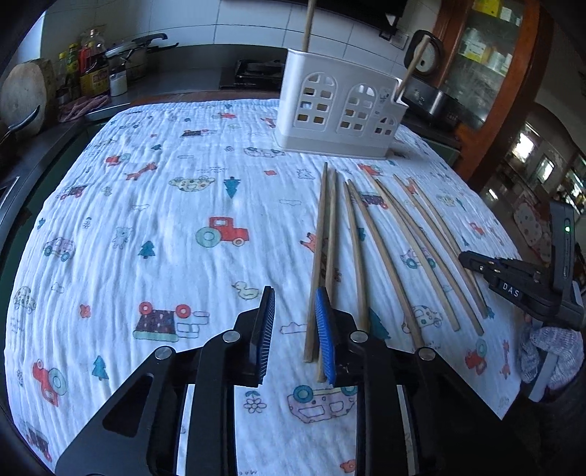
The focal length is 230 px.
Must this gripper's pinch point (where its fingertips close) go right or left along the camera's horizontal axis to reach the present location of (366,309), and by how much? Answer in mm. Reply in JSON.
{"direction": "right", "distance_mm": 56}

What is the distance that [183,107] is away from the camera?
368mm

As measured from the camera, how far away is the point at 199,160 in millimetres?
253

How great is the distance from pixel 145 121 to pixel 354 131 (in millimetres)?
375

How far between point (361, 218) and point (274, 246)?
0.10 meters

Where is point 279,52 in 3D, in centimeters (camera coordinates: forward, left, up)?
(80.7, 7.4, 87.4)

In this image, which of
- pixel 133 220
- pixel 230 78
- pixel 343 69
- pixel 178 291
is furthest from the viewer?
pixel 230 78

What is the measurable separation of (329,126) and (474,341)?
0.32 meters

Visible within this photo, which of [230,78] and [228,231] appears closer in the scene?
[228,231]

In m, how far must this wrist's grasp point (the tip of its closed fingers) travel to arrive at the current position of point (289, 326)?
0.03

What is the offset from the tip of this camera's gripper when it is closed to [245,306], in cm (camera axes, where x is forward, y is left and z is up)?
(2.2, 3.5, -1.4)

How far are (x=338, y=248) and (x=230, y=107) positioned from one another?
370 mm

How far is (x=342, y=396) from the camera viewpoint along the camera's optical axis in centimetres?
12.1

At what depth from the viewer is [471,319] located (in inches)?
6.88

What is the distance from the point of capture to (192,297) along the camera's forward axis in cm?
14.6

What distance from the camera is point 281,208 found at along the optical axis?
0.22 meters

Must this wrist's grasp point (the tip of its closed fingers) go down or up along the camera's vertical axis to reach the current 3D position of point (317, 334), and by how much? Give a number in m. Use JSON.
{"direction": "down", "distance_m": 0.034}

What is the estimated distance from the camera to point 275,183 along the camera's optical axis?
9.62 inches

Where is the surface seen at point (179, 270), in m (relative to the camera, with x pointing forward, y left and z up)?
(0.158, 0.090, -0.026)

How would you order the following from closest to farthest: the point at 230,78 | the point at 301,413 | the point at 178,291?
the point at 301,413
the point at 178,291
the point at 230,78

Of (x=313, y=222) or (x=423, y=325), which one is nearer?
(x=423, y=325)

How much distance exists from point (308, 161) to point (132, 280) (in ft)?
0.83

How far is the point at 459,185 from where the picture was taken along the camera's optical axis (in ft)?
1.30

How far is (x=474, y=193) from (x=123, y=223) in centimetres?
61.2

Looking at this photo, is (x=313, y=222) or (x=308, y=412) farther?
(x=313, y=222)

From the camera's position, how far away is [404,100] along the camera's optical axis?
0.90 metres

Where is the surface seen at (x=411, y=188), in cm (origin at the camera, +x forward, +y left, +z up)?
(30.5, -17.4, 7.2)
